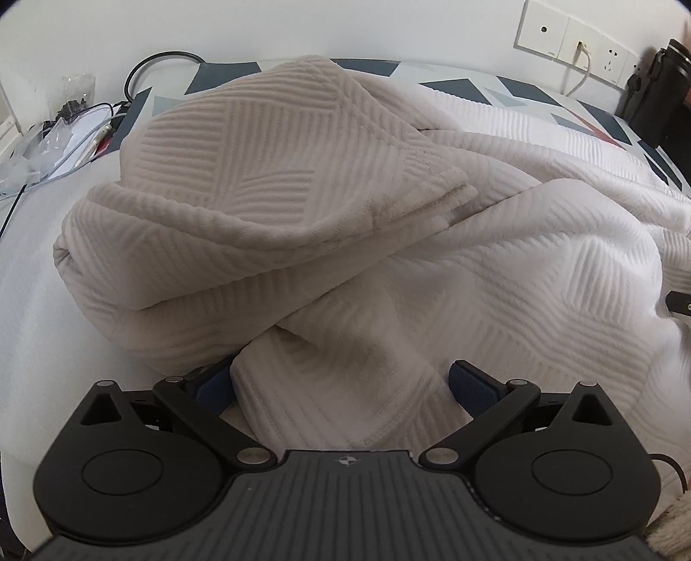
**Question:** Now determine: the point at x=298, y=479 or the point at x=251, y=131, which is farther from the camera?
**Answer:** the point at x=251, y=131

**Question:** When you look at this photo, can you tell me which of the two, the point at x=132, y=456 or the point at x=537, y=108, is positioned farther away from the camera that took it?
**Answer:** the point at x=537, y=108

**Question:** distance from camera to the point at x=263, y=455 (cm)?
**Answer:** roughly 6.0 cm

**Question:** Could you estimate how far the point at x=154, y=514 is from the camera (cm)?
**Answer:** roughly 3.8 cm

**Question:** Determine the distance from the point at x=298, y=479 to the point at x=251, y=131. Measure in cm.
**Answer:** roughly 14.1 cm

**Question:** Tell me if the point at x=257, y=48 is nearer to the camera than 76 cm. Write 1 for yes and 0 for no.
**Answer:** 1

